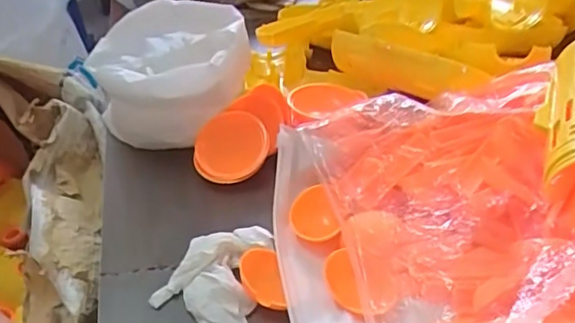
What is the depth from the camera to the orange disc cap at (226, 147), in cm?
41.0
